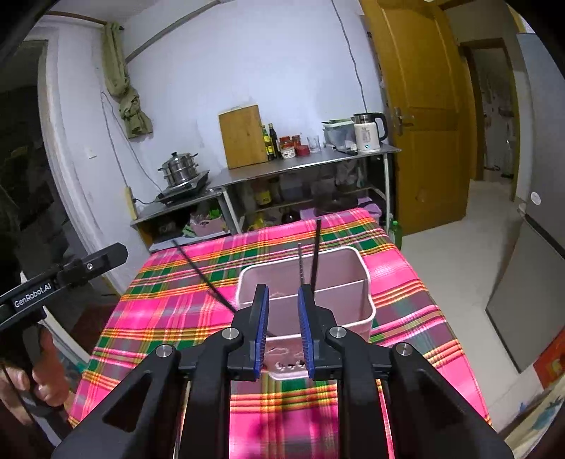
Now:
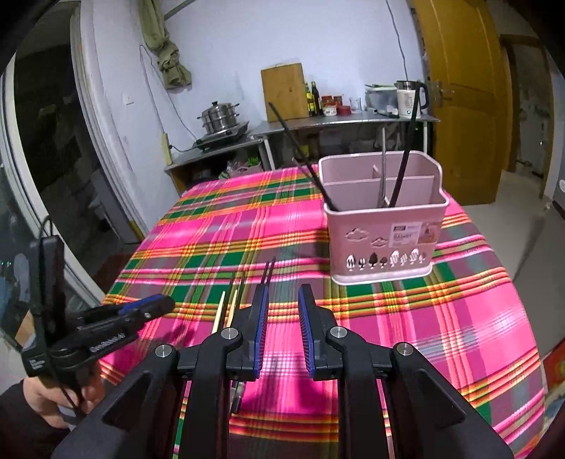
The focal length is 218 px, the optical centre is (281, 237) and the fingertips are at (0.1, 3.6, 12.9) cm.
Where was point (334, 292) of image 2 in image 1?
[271, 387]
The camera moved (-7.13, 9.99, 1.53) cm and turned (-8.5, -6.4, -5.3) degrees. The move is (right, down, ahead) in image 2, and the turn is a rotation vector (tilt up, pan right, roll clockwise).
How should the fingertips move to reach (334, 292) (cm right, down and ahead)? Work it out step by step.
Match in image 1: (271, 387)
Lens distortion: too large to triangulate
Estimated depth ≈ 26.9 cm
Right of the camera ≈ 6.9 cm
Down from the camera ≈ 7.1 cm
From the fingertips = (right, down, depth) - fingertips = (6.9, 7.1, 26.9) - (0.1, 3.6, 12.9) = (6.8, 3.5, 14.0) cm
Between the fingers? no
